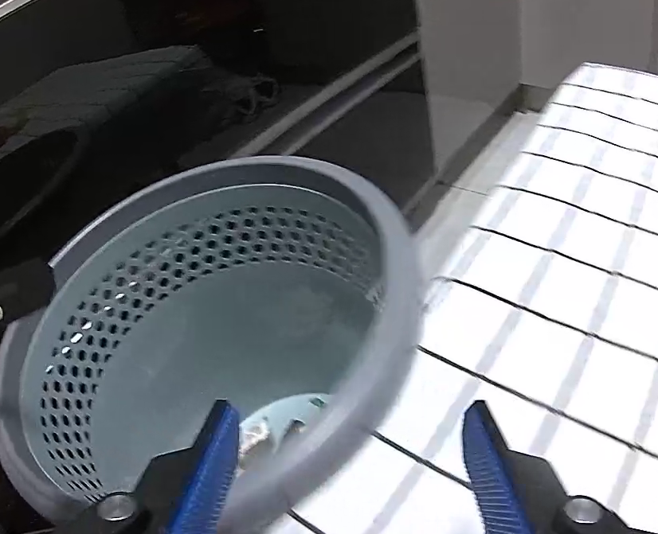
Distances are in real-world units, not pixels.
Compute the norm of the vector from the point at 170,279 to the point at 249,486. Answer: Approx. 0.250 meters.
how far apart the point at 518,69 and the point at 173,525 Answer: Approx. 1.313 meters.
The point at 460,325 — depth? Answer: Approx. 0.228 meters.
